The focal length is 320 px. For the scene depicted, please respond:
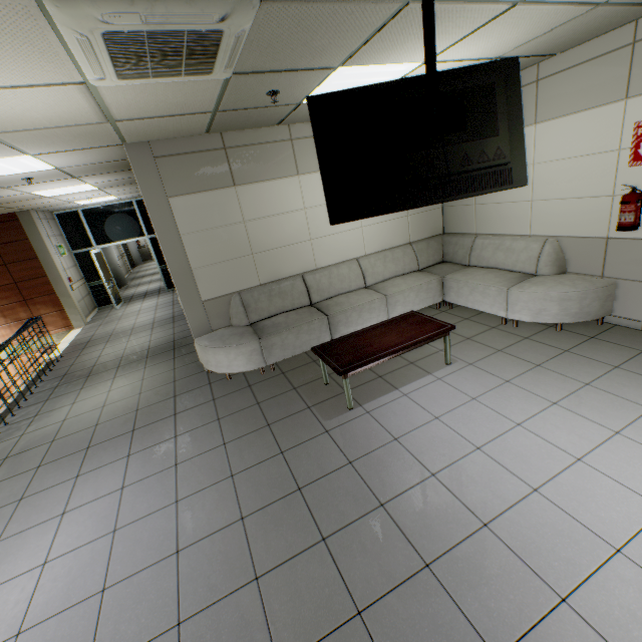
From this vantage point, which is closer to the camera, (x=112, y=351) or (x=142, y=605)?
(x=142, y=605)

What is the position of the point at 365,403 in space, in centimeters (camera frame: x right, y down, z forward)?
(51, 94, 364)

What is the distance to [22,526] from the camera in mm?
2924

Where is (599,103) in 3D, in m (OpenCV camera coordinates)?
(3.21, -2.50, 3.70)

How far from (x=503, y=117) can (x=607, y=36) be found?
2767 mm

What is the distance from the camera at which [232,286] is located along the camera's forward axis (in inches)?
198

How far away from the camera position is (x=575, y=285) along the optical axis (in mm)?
4070

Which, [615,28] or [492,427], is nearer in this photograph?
[492,427]

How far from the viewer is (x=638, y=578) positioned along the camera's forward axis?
1777 mm

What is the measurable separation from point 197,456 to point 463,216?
573 cm

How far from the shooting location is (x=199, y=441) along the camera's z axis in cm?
357

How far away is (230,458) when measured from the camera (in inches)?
127

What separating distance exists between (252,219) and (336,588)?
446 cm

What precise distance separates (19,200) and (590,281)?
33.2ft

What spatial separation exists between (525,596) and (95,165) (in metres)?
6.68

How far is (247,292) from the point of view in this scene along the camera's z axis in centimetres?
501

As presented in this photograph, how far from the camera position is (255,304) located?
5004 mm

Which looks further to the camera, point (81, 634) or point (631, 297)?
point (631, 297)

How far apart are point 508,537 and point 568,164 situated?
4476 mm

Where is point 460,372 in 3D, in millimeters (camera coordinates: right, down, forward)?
(1682, 621, 3857)

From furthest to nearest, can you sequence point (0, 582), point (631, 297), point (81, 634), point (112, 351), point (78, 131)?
point (112, 351) > point (631, 297) > point (78, 131) > point (0, 582) > point (81, 634)

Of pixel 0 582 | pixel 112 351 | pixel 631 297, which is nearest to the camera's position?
pixel 0 582

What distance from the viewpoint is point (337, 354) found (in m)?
3.73
